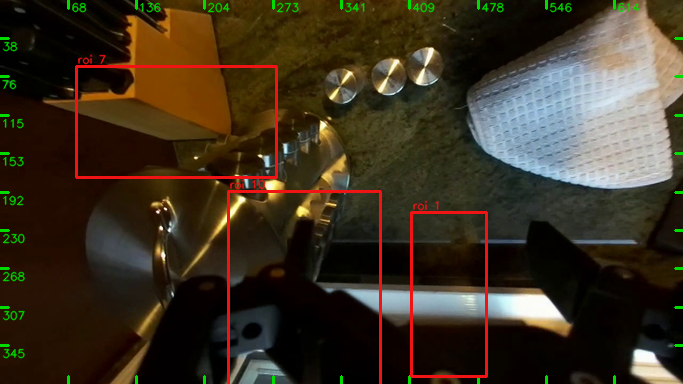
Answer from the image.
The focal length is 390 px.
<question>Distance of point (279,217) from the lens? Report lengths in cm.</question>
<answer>about 34.6 cm</answer>
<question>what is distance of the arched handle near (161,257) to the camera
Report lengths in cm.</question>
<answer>about 29.9 cm</answer>
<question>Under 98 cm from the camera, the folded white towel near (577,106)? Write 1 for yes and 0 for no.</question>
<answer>1</answer>
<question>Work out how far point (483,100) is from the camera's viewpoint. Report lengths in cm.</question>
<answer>about 50.7 cm</answer>
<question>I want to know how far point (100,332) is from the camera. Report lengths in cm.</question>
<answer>about 49.2 cm</answer>
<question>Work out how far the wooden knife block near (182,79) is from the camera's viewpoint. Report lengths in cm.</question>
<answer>about 49.5 cm</answer>
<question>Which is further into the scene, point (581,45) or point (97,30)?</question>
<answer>point (581,45)</answer>
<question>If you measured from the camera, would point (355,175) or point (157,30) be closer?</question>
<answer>point (157,30)</answer>
